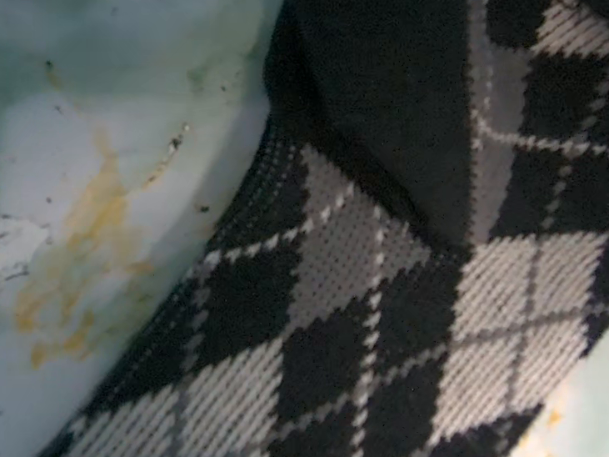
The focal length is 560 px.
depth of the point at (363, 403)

9.9 centimetres

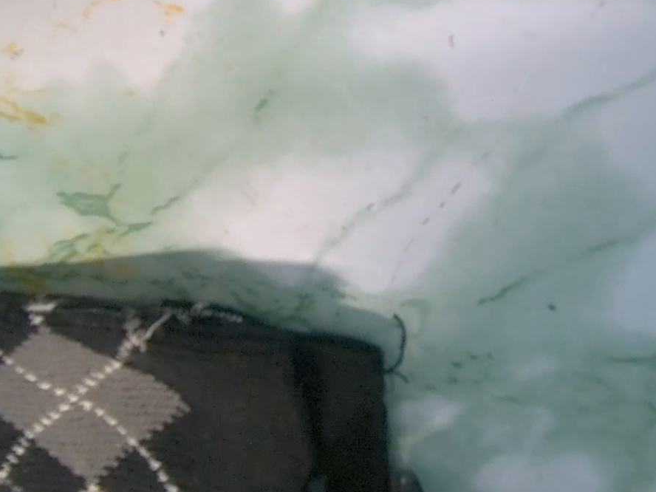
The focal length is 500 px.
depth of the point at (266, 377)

9.4 centimetres

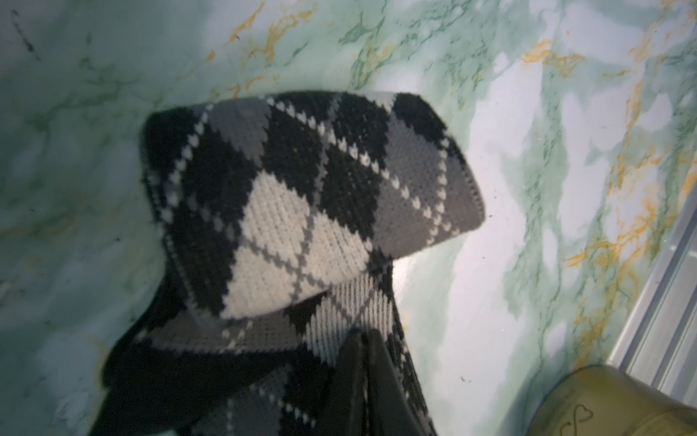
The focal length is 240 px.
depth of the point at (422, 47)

10.7 centimetres

